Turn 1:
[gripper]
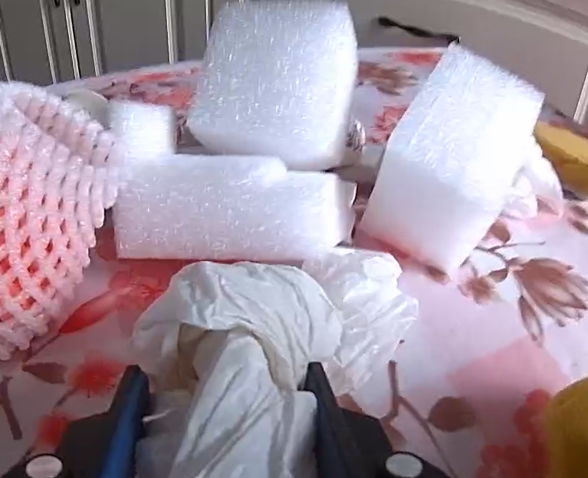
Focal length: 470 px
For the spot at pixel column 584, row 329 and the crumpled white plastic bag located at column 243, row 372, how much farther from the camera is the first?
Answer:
About 100 millimetres
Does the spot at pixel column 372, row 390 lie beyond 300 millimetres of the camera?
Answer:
No
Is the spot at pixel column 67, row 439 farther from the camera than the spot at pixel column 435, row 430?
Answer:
No
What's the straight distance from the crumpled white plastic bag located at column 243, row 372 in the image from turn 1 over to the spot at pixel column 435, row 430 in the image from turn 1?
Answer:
About 94 millimetres
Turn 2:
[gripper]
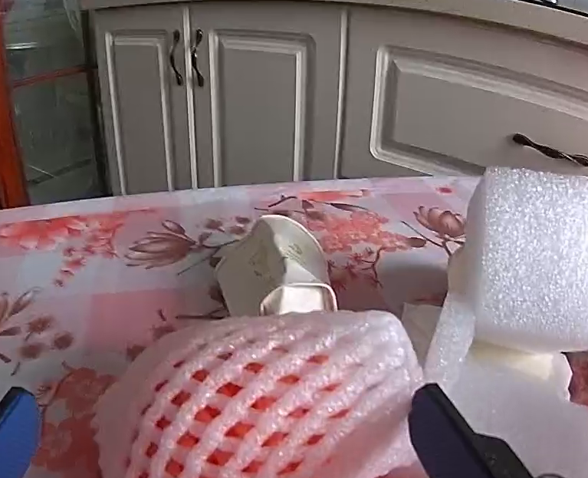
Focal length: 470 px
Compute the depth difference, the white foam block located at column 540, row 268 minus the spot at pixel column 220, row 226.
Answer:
About -173 millimetres
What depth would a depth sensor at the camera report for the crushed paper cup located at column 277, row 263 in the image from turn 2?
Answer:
About 216 millimetres
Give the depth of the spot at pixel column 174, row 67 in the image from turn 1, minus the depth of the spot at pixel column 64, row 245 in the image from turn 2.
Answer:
101 millimetres
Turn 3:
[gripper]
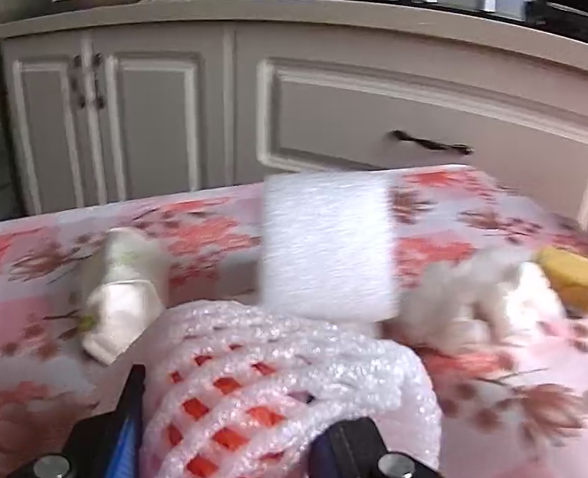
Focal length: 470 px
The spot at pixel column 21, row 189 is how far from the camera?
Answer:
About 1300 millimetres
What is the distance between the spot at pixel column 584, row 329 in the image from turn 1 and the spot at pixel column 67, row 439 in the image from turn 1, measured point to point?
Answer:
About 225 millimetres
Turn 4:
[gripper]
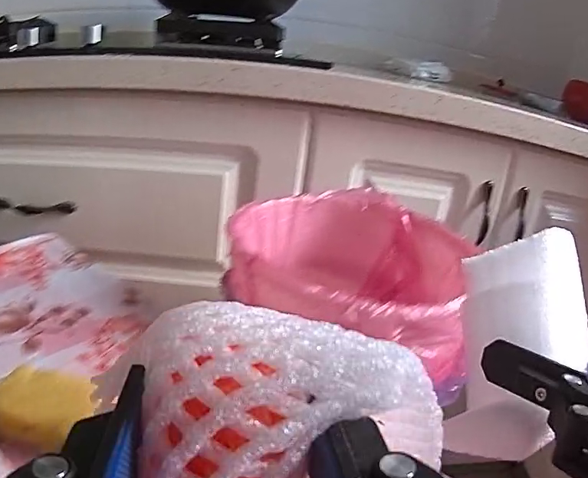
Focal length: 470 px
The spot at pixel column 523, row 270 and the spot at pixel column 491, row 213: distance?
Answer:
About 502 millimetres
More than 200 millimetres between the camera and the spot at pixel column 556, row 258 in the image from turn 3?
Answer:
Yes
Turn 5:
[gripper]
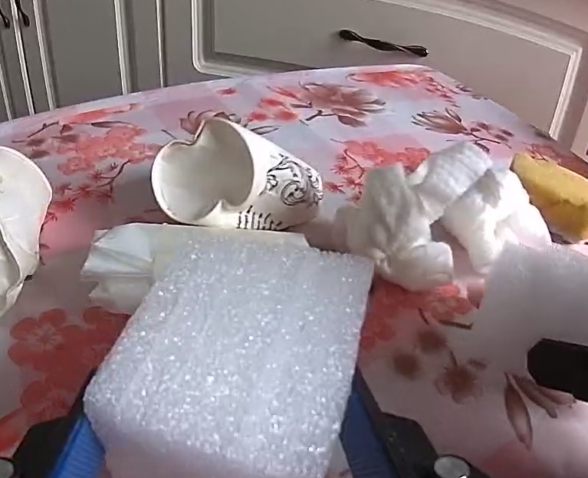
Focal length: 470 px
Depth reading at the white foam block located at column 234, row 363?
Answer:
About 99 millimetres
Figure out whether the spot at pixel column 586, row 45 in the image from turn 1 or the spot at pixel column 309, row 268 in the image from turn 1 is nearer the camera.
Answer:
The spot at pixel column 309, row 268 in the image from turn 1
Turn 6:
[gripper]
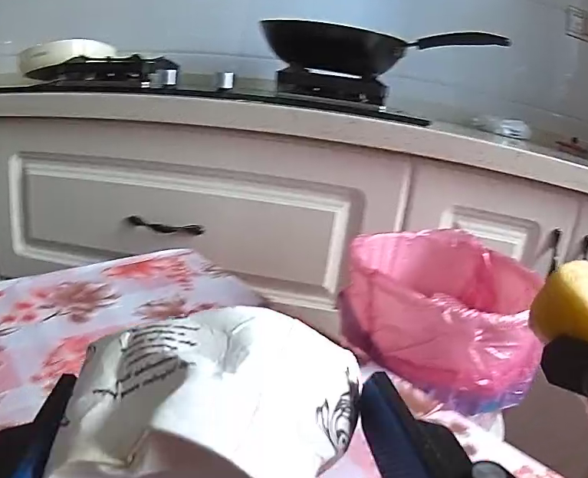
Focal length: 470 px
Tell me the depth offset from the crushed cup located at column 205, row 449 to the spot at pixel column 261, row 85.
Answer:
About 1061 millimetres
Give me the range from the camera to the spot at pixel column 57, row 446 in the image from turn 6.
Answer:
About 74 millimetres
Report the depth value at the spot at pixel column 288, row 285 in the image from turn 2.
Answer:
About 201 millimetres
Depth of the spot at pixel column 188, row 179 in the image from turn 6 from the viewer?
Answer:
About 719 millimetres
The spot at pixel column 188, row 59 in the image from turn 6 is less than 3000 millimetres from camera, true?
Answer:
Yes
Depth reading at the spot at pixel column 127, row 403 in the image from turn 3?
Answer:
About 90 millimetres
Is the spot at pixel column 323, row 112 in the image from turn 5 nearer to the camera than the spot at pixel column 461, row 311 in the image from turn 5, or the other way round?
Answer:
The spot at pixel column 461, row 311 in the image from turn 5
